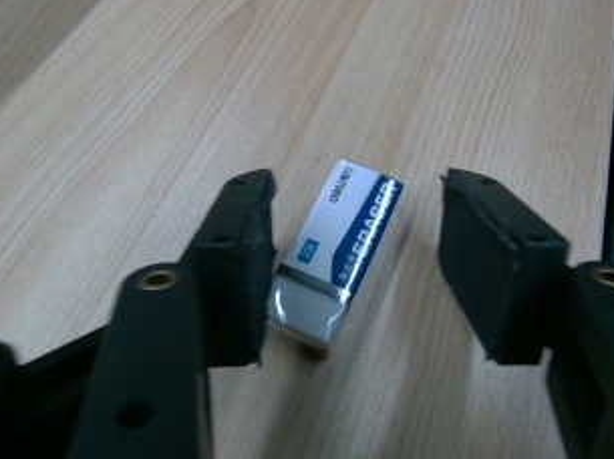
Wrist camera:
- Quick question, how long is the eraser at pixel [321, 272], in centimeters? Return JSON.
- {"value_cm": 4}
